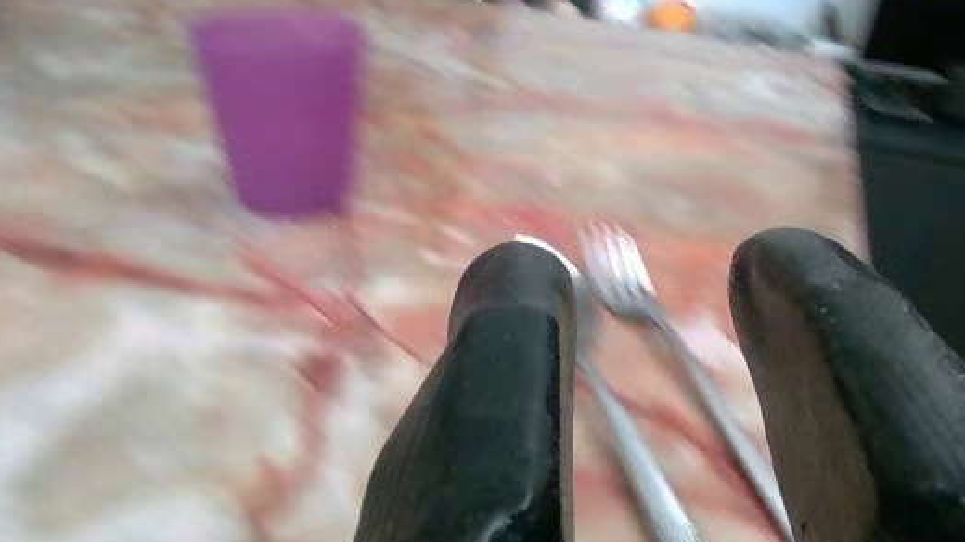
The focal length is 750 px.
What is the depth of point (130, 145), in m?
0.40
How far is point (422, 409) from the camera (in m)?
0.07
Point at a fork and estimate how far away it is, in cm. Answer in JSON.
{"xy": [628, 260], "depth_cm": 33.8}
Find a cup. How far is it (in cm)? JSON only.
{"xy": [277, 106], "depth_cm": 31.0}
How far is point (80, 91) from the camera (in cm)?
46.8
